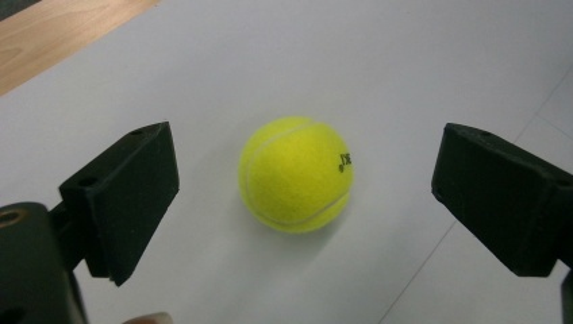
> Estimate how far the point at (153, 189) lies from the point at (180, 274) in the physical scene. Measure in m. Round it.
approx. 0.12 m
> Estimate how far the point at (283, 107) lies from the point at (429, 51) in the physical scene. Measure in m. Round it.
approx. 0.14 m
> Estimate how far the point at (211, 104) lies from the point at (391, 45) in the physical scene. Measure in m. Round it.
approx. 0.16 m
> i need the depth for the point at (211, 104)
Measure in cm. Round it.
approx. 22 cm
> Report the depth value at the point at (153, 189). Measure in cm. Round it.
approx. 8 cm
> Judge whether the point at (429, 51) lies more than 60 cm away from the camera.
no
